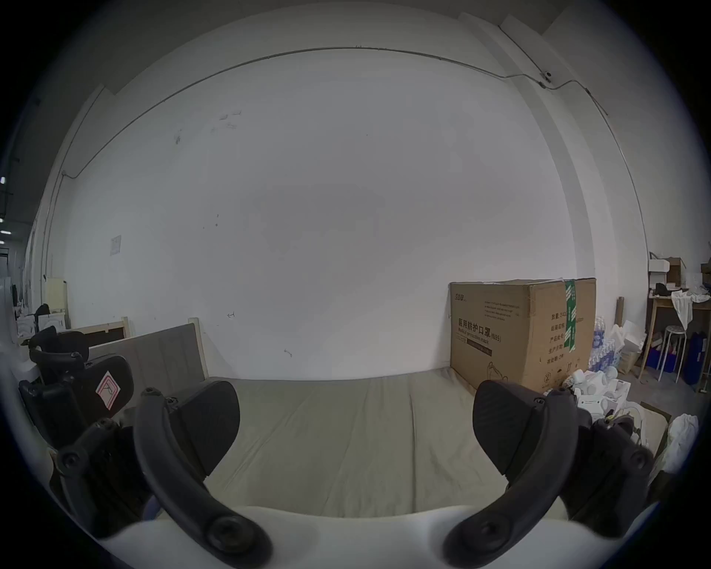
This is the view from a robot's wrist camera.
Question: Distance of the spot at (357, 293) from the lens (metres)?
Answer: 1.089 m

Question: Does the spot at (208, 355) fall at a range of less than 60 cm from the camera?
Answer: no

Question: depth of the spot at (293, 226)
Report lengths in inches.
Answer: 42.1 in

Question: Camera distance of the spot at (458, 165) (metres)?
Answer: 1.091 m

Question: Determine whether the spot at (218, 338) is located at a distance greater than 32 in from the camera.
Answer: yes

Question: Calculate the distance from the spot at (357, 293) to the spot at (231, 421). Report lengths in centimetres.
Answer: 101.6 cm

